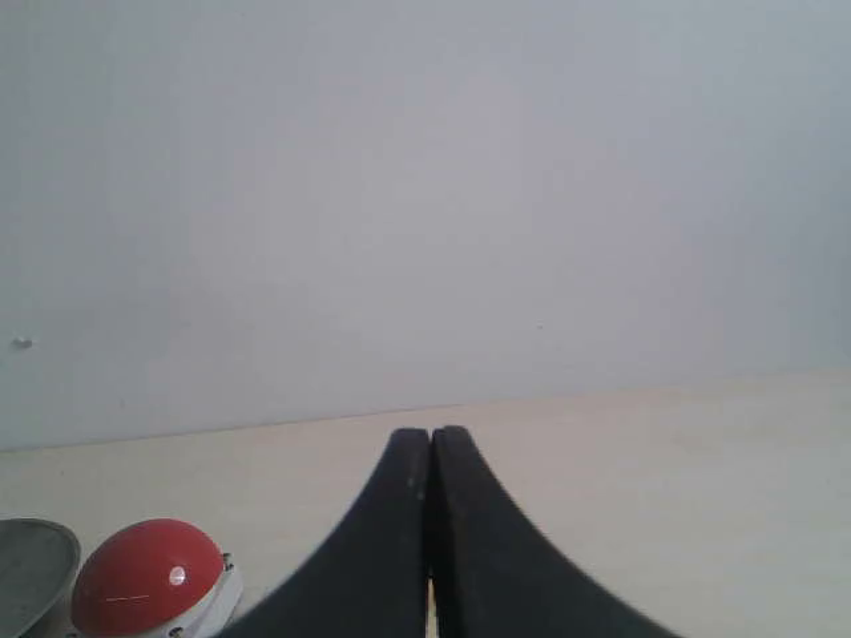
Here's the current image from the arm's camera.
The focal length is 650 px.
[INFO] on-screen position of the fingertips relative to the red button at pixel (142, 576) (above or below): above
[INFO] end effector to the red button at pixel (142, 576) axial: 22.3 cm
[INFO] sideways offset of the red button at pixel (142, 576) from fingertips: left 17.2 cm
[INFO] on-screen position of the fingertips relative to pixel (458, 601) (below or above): above
